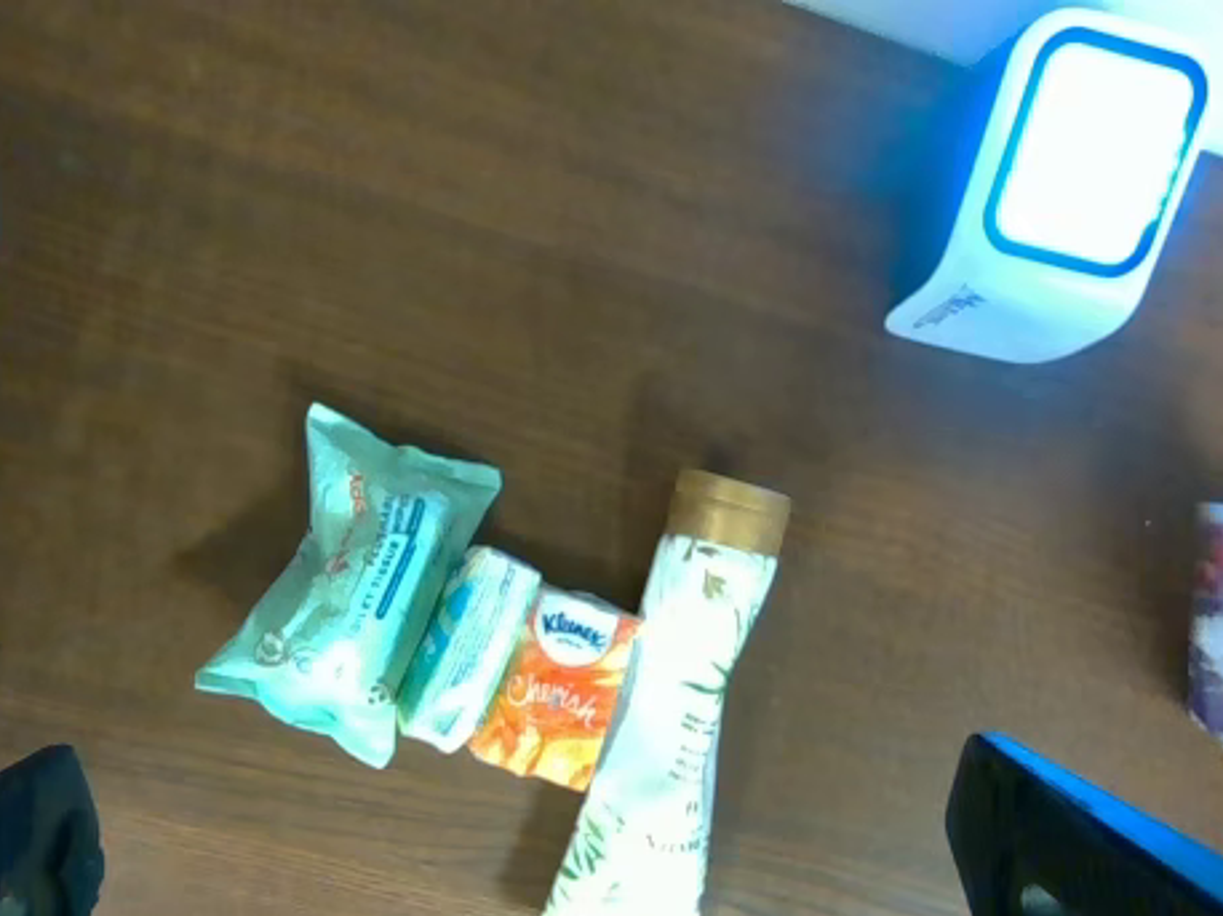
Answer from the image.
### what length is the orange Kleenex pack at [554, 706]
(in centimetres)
7.4 cm

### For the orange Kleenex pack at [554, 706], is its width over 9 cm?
no

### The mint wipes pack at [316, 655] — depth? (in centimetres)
31.9 cm

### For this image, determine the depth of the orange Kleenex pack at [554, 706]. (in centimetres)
34.7 cm

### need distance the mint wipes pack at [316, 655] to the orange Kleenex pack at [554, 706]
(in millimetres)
96 mm

